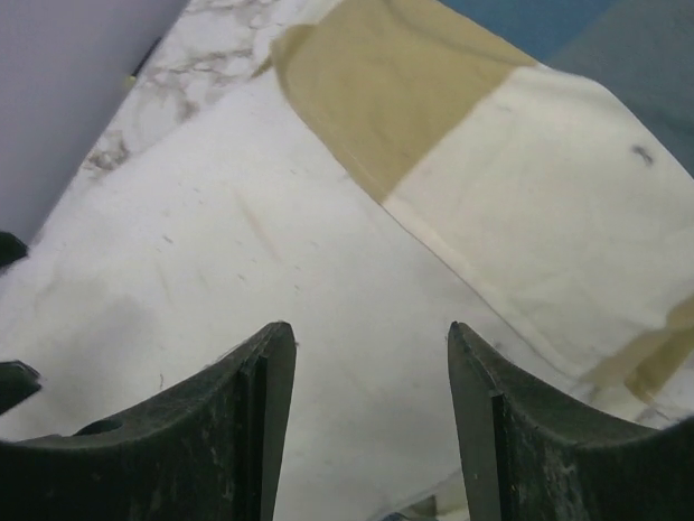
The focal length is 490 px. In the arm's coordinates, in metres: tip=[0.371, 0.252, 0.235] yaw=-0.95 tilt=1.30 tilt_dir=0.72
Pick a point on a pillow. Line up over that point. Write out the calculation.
Pillow: pixel (612, 178)
Spot straight below the gripper: (429, 375)
Offset right in the picture ≈ 0.084 m
Offset up in the picture ≈ 0.071 m
Picture right, in the arm's axes = (cos(yaw), sin(yaw)) = (cos(-0.95), sin(-0.95)) = (0.582, -0.813)
Picture up, in the arm's axes = (-sin(yaw), cos(yaw)) = (0.813, 0.582)
Move = offset right · picture right + offset up · picture up = 0.084 · (0.582, -0.813) + 0.071 · (0.813, 0.582) = (0.107, -0.027) m
Goal = tip + move = (0.371, 0.252) + (0.107, -0.027) = (0.478, 0.225) m
Length of the move = √(0.107² + (-0.027)²) = 0.110 m
Lined up before the move (within 0.02 m)? 0.110 ≥ 0.02, so no
